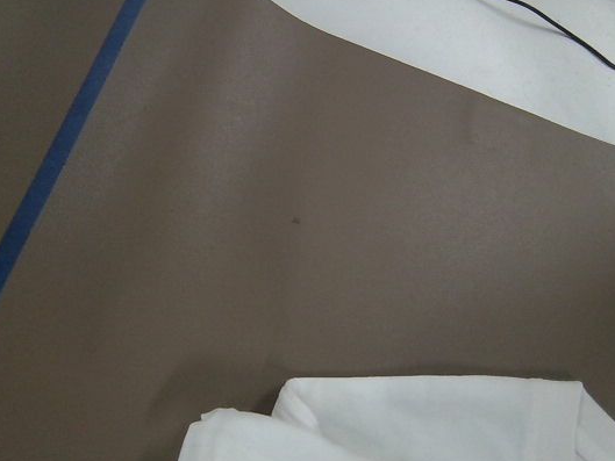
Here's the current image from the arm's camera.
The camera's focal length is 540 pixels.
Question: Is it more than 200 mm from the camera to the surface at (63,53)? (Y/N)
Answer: Y

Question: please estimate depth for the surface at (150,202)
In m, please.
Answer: 0.263

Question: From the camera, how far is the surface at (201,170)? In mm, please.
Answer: 274

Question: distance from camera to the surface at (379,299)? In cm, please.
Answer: 27.6

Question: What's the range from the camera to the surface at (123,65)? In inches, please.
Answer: 11.1

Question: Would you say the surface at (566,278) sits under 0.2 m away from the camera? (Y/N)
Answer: N

